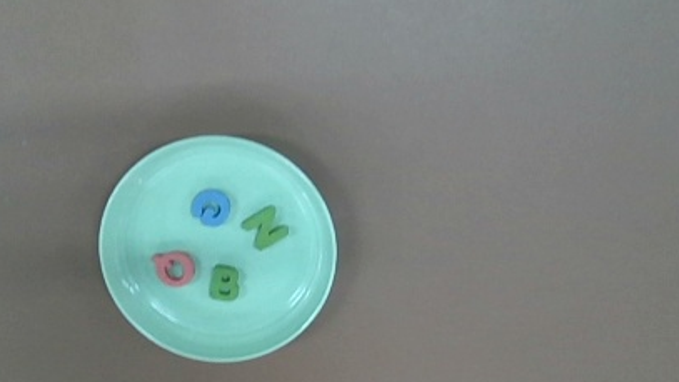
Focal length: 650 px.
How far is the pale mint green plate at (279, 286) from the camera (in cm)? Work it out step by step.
Real span ≈ 19.7 cm
Edge pixels: (100, 248), (336, 248)
Span in the image = 336 − 100 = 236 px
Distance from the camera = focal length × real span / span in the image = 650 × 19.7 / 236 = 54.3 cm
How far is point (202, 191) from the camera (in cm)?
54.6
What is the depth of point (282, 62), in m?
0.519
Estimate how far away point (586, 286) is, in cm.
58.4
